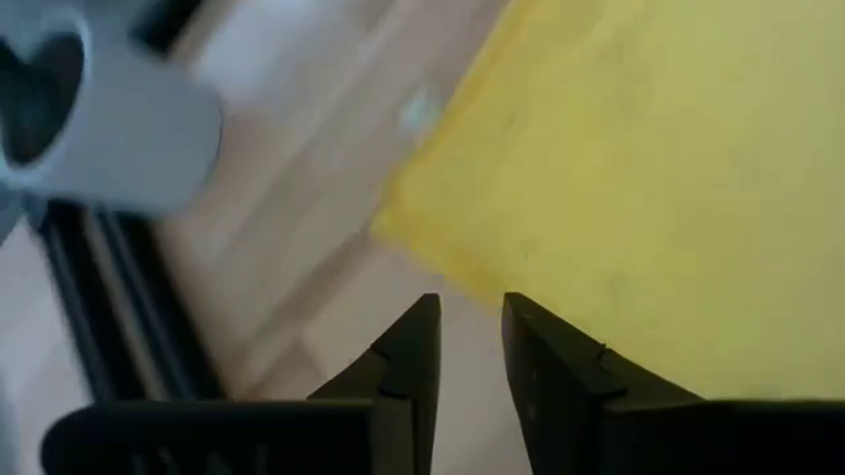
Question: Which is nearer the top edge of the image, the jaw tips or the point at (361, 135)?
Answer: The point at (361, 135)

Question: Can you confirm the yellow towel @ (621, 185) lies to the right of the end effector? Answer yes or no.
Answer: Yes

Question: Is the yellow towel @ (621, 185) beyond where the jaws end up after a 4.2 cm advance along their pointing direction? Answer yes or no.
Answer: Yes

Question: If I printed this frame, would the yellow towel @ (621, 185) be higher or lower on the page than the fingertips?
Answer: Higher

